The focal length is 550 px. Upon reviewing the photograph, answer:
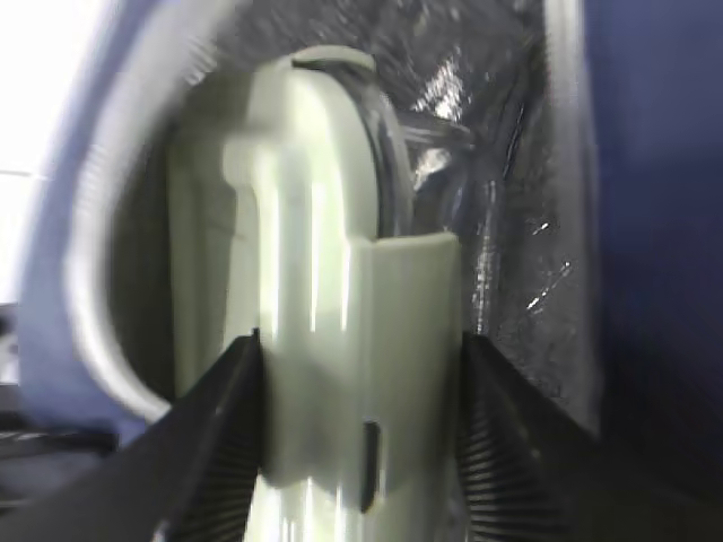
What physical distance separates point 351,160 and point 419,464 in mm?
56

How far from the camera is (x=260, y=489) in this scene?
0.341 ft

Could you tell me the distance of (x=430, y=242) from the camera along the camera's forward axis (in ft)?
0.325

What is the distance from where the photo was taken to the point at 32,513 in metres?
0.061

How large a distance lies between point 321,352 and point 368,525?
0.032 meters

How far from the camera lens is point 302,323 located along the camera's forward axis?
0.100 m

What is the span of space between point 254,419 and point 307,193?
4.1cm

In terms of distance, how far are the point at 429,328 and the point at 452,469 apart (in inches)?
1.24

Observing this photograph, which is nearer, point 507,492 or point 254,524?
point 507,492

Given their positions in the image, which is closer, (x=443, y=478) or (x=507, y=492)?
(x=507, y=492)

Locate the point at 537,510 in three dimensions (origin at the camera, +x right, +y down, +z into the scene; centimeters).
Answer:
(2.1, 3.1, 6.7)

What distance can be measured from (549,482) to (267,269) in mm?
59

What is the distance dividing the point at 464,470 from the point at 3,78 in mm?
509

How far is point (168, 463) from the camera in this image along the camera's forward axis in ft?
0.234

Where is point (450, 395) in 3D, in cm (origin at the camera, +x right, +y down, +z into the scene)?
(1.6, 2.7, 10.5)

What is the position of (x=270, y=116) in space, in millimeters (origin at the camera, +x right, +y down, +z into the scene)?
(-18, -26, 107)

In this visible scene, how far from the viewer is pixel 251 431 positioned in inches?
3.79

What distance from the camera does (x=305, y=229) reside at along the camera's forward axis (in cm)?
10.0

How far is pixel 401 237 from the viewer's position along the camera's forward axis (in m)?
0.099

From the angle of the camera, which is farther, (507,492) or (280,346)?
(280,346)

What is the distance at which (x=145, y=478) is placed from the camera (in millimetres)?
68
